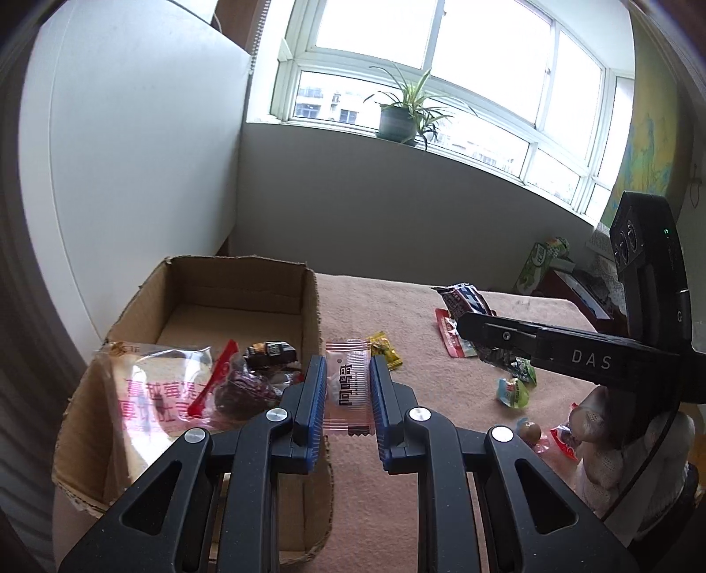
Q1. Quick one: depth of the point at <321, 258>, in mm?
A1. About 868 mm.

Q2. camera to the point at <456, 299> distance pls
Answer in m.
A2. About 0.183 m from the camera.

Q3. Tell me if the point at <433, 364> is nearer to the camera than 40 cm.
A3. yes

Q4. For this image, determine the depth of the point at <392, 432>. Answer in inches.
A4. Maybe 2.9 in.

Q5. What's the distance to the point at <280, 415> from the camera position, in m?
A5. Roughly 0.078 m.

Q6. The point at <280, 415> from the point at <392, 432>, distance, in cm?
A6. It's about 3.5 cm.

